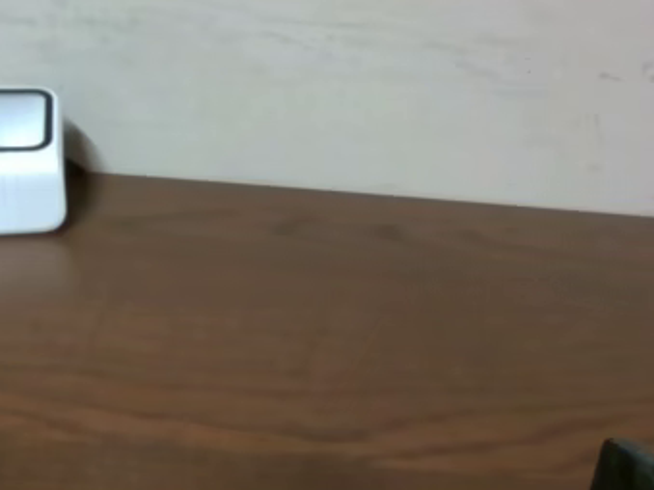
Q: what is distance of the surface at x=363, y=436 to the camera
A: The z-distance from the camera to the surface at x=363, y=436 is 336 mm.
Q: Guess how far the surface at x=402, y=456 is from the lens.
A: The range from the camera to the surface at x=402, y=456 is 329 mm.
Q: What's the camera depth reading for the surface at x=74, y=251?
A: Looking through the camera, the surface at x=74, y=251 is about 471 mm away.
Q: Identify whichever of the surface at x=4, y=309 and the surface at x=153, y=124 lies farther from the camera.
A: Of the surface at x=4, y=309 and the surface at x=153, y=124, the more distant from the viewpoint is the surface at x=153, y=124.
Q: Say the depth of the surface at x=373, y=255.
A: From the lens, the surface at x=373, y=255 is about 519 mm away.
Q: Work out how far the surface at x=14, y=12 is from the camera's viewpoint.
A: In camera coordinates, the surface at x=14, y=12 has a depth of 542 mm.
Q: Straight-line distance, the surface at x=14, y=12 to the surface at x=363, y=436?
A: The real-world distance between the surface at x=14, y=12 and the surface at x=363, y=436 is approximately 478 mm.
